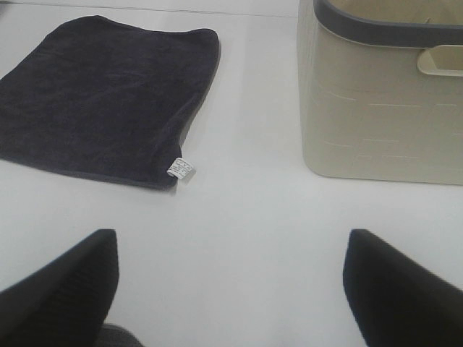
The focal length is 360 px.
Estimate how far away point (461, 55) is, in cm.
27.5
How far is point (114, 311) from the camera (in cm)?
33.6
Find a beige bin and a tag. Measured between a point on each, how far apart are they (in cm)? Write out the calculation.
Beige bin: pixel (381, 61), depth ≈ 29.1 cm
Tag: pixel (181, 168), depth ≈ 43.1 cm
Difference in the image plane ≈ 20.0 cm
Depth difference = 43.1 - 29.1 = 14.0 cm
Total distance = sqrt(difference in the image plane^2 + depth difference^2) = sqrt(20.0^2 + 14.0^2) = 24.4 cm
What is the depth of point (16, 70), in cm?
56.1
